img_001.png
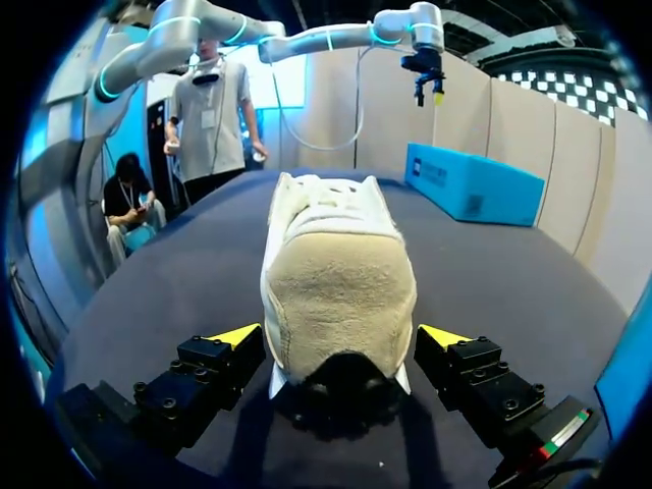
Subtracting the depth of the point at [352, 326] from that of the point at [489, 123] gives 1474 mm.
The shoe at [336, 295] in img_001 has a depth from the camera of 64 mm.
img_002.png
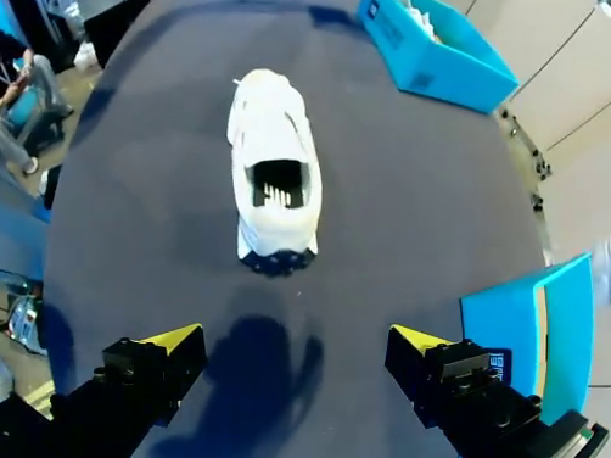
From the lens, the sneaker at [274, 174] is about 298 mm away.
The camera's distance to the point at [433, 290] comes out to 330 mm.
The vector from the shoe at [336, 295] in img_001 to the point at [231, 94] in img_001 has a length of 1206 mm.
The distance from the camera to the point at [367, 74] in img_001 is 1378 mm.
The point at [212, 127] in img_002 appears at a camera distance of 350 mm.
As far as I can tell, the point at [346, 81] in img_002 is 426 mm from the camera.
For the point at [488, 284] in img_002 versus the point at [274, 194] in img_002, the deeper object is the point at [488, 284] in img_002.
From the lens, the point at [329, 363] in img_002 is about 279 mm away.
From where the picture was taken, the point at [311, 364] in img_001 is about 67 mm away.
